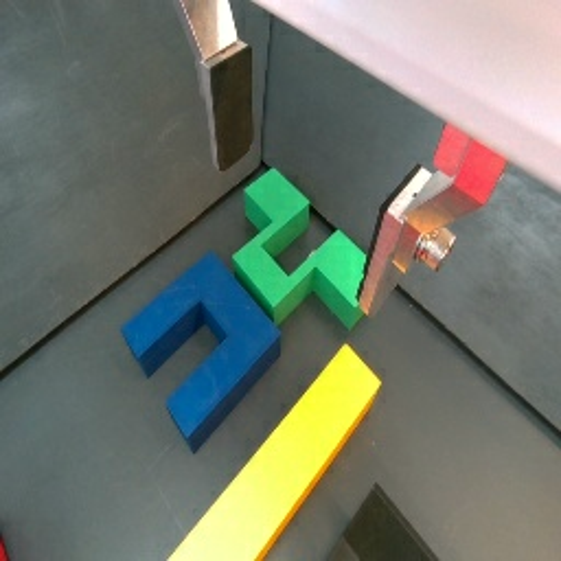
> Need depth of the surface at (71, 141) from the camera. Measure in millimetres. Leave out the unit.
322
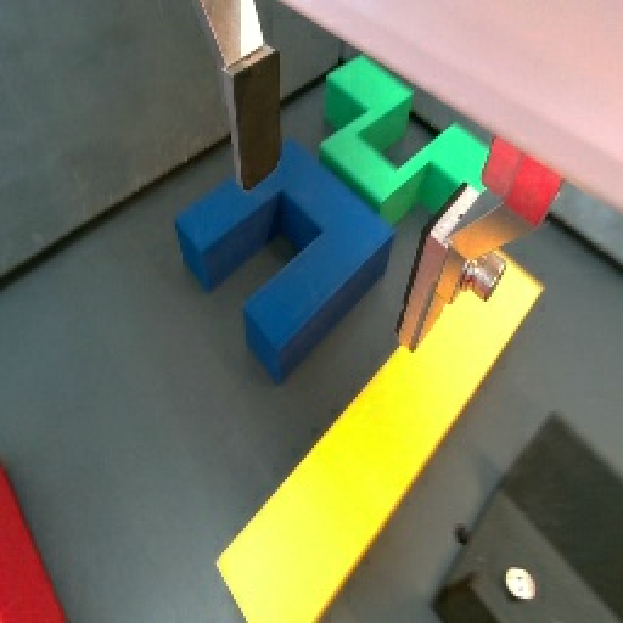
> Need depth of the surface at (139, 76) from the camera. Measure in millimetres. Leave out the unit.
277
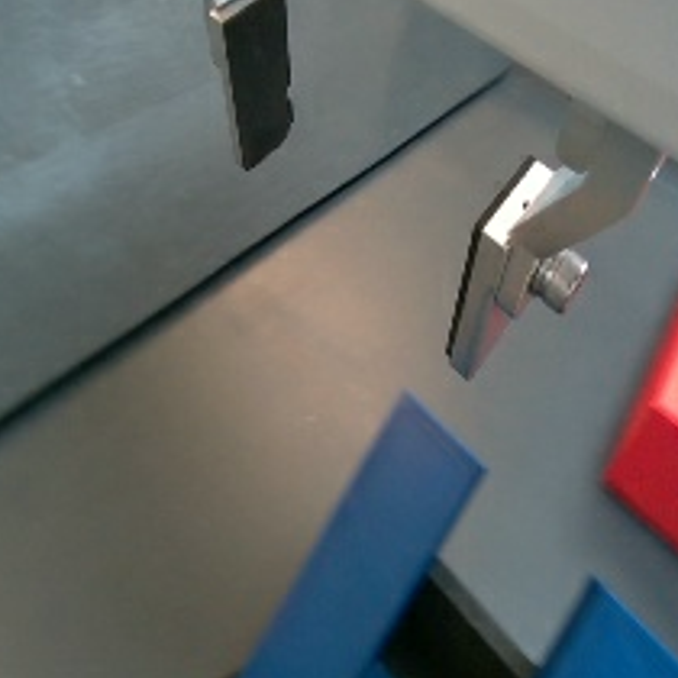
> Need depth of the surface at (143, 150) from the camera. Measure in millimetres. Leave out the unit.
288
